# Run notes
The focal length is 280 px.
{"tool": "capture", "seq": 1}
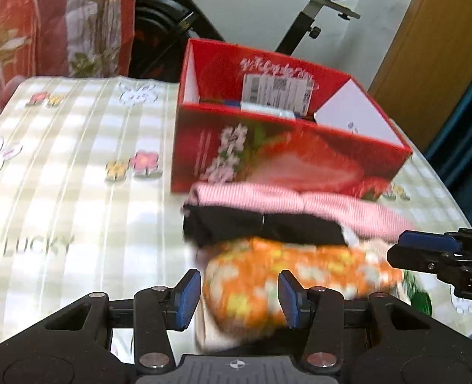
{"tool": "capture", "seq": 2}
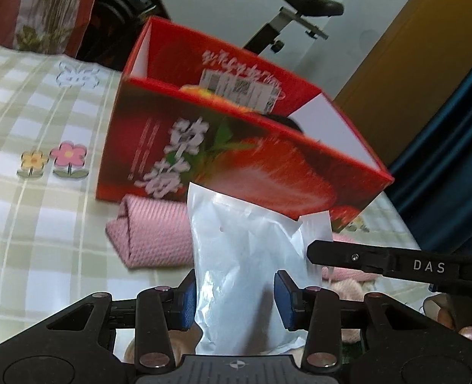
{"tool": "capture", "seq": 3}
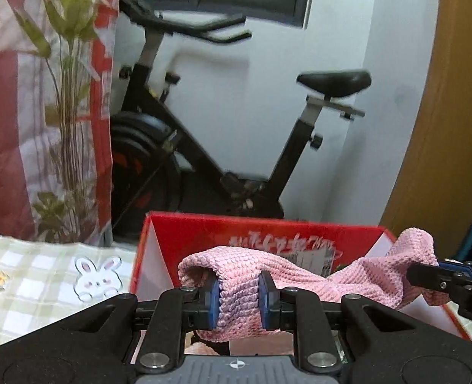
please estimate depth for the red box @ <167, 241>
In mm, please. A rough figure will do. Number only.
308

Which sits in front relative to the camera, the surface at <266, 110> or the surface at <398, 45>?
surface at <398, 45>

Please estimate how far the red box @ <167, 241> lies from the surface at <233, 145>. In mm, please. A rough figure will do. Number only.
965

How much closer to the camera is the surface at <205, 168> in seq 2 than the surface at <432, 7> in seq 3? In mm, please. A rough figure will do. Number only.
289

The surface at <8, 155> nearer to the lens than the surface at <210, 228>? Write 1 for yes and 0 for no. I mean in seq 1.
0

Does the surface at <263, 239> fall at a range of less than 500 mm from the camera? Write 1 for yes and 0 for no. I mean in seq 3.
1

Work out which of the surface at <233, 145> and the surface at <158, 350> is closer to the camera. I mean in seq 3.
surface at <158, 350>

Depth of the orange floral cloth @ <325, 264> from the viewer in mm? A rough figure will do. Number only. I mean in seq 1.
250

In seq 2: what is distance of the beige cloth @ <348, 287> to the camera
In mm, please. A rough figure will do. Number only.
284

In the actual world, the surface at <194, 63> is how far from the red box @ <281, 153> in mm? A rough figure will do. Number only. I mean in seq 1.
233

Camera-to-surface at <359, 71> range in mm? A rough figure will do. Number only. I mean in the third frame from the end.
990

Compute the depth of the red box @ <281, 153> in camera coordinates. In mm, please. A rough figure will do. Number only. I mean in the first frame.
316

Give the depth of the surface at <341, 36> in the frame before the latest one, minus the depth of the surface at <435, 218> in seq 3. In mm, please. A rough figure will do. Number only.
339

